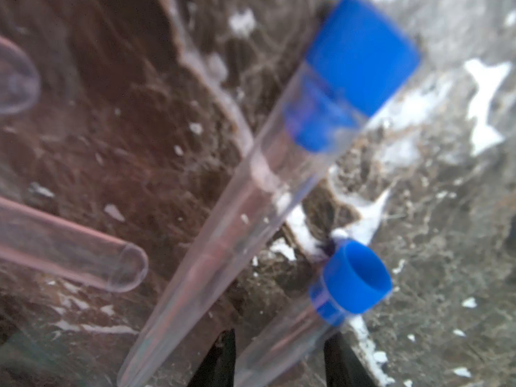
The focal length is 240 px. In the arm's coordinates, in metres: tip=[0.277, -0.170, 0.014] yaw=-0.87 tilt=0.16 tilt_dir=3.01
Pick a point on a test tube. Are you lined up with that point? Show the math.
Test tube: at (16, 230)
Going straight down, the gripper lands at: (277, 333)
Offset right in the picture ≈ -0.079 m
Offset up in the picture ≈ 0.048 m
Picture right, in the arm's axes = (cos(yaw), sin(yaw)) = (cos(-0.87), sin(-0.87)) = (0.645, -0.764)
Picture up, in the arm's axes = (-sin(yaw), cos(yaw)) = (0.764, 0.645)
Move = offset right · picture right + offset up · picture up = -0.079 · (0.645, -0.764) + 0.048 · (0.764, 0.645) = (-0.014, 0.091) m
Goal = tip + move = (0.277, -0.170) + (-0.014, 0.091) = (0.263, -0.079) m
Distance to move = √((-0.014)² + 0.091²) = 0.092 m
Lined up (within 0.02 m)? 0.092 ≥ 0.02, so no
